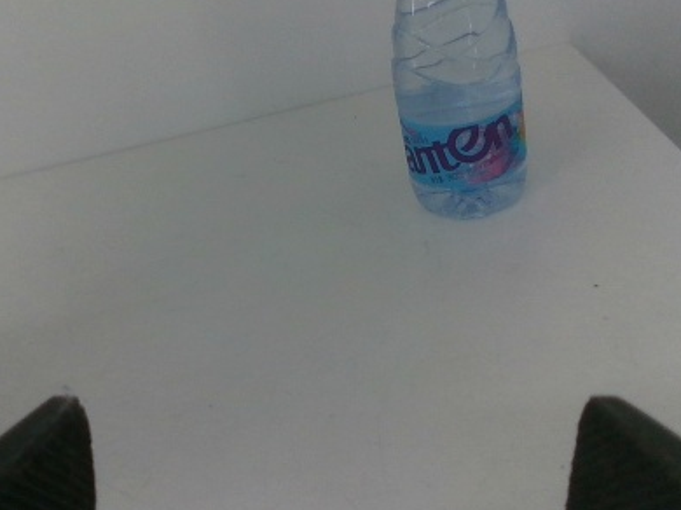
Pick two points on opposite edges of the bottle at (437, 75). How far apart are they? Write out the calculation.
Real size ≈ 6.4 cm
Endpoints: (393, 79), (518, 68)
Apparent size = √((518 - 393)² + (79 - 68)²) = 125 px
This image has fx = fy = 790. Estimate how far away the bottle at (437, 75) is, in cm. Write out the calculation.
Distance = focal length × real size / apparent size = 790 × 6.4 / 125 = 40.4 cm
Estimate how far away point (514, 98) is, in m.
0.41
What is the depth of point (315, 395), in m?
0.35
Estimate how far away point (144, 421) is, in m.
0.36
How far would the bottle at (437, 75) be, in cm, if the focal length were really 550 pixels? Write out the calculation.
Distance = focal length × real size / apparent size = 550 × 6.4 / 125 = 28.2 cm
